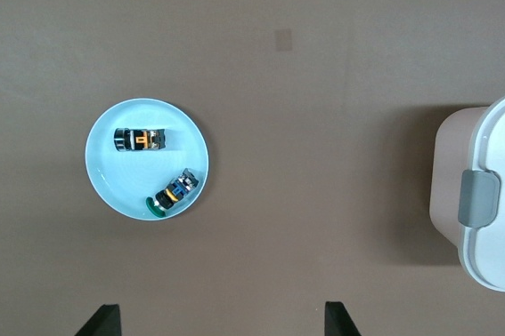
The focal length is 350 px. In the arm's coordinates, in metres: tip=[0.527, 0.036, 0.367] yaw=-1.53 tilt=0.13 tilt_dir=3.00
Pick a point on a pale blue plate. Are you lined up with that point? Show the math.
Pale blue plate: pixel (111, 162)
Going straight down, the gripper lands at: (246, 165)
Offset right in the image ≈ -0.207 m
Offset up in the image ≈ 0.009 m
Image right, in the arm's axes = (cos(yaw), sin(yaw)) = (cos(-1.53), sin(-1.53)) = (0.041, -0.999)
Image up, in the arm's axes = (-sin(yaw), cos(yaw)) = (0.999, 0.041)
Move = offset right · image right + offset up · image up = -0.207 · (0.041, -0.999) + 0.009 · (0.999, 0.041) = (0.001, 0.207) m
Goal = tip + move = (0.527, 0.036) + (0.001, 0.207) = (0.528, 0.243) m
Length of the move = √(0.001² + 0.207²) = 0.207 m
Lined up (within 0.02 m)? 0.207 ≥ 0.02, so no
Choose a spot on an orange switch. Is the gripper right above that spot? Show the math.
Orange switch: pixel (141, 140)
Going straight down, the gripper lands at: (246, 165)
Offset right in the image ≈ -0.147 m
Offset up in the image ≈ 0.046 m
Image right, in the arm's axes = (cos(yaw), sin(yaw)) = (cos(-1.53), sin(-1.53)) = (0.041, -0.999)
Image up, in the arm's axes = (-sin(yaw), cos(yaw)) = (0.999, 0.041)
Move = offset right · image right + offset up · image up = -0.147 · (0.041, -0.999) + 0.046 · (0.999, 0.041) = (0.040, 0.149) m
Goal = tip + move = (0.527, 0.036) + (0.040, 0.149) = (0.567, 0.185) m
Length of the move = √(0.040² + 0.149²) = 0.154 m
Lined up (within 0.02 m)? 0.154 ≥ 0.02, so no
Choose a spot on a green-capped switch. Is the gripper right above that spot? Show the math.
Green-capped switch: pixel (173, 195)
Going straight down, the gripper lands at: (246, 165)
Offset right in the image ≈ -0.107 m
Offset up in the image ≈ -0.036 m
Image right, in the arm's axes = (cos(yaw), sin(yaw)) = (cos(-1.53), sin(-1.53)) = (0.041, -0.999)
Image up, in the arm's axes = (-sin(yaw), cos(yaw)) = (0.999, 0.041)
Move = offset right · image right + offset up · image up = -0.107 · (0.041, -0.999) + (-0.036) · (0.999, 0.041) = (-0.040, 0.105) m
Goal = tip + move = (0.527, 0.036) + (-0.040, 0.105) = (0.487, 0.141) m
Length of the move = √((-0.040)² + 0.105²) = 0.112 m
Lined up (within 0.02 m)? 0.112 ≥ 0.02, so no
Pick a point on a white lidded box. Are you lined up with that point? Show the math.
White lidded box: pixel (502, 255)
Going straight down, the gripper lands at: (246, 165)
Offset right in the image ≈ 0.296 m
Offset up in the image ≈ -0.080 m
Image right, in the arm's axes = (cos(yaw), sin(yaw)) = (cos(-1.53), sin(-1.53)) = (0.041, -0.999)
Image up, in the arm's axes = (-sin(yaw), cos(yaw)) = (0.999, 0.041)
Move = offset right · image right + offset up · image up = 0.296 · (0.041, -0.999) + (-0.080) · (0.999, 0.041) = (-0.068, -0.299) m
Goal = tip + move = (0.527, 0.036) + (-0.068, -0.299) = (0.459, -0.263) m
Length of the move = √((-0.068)² + (-0.299)²) = 0.307 m
Lined up (within 0.02 m)? 0.307 ≥ 0.02, so no
